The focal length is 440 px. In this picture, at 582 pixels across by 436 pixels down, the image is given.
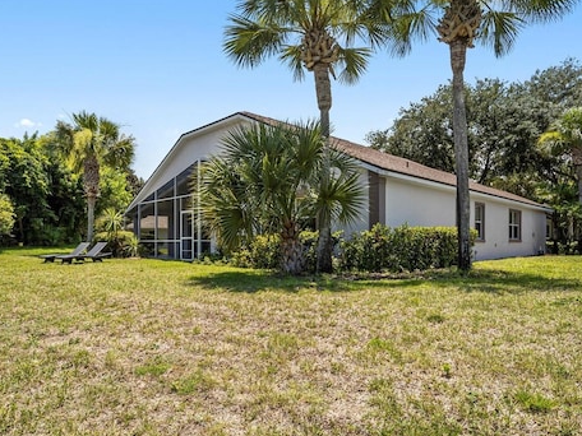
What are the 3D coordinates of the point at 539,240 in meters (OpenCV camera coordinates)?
(13.36, 1.17, 25.35)

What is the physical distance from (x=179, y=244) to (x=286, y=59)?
973cm

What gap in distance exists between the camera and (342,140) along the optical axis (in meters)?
19.4

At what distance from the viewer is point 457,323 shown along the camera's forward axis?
253 inches

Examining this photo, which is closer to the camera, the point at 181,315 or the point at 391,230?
the point at 181,315

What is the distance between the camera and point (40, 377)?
14.4ft

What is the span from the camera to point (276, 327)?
20.7ft

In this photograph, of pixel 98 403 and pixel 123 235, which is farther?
pixel 123 235

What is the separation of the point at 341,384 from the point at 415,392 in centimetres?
66

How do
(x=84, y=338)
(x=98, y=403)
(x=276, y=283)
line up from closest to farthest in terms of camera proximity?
(x=98, y=403)
(x=84, y=338)
(x=276, y=283)

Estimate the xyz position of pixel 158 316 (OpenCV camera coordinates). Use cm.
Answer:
(-210, 156, 683)

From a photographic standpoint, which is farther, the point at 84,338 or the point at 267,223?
the point at 267,223

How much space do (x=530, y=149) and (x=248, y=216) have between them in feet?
76.0

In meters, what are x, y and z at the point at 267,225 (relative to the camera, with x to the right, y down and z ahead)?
(-0.64, 0.18, 11.38)

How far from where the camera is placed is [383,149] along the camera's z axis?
113 ft

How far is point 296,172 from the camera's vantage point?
35.5ft

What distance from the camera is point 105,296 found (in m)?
8.39

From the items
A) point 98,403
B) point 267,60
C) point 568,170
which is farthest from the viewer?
point 568,170

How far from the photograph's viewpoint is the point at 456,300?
318 inches

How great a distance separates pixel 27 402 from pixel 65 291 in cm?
571

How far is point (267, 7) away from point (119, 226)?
15.1 meters

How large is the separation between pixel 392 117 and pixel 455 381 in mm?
31719

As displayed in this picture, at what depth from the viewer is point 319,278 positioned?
36.3 feet
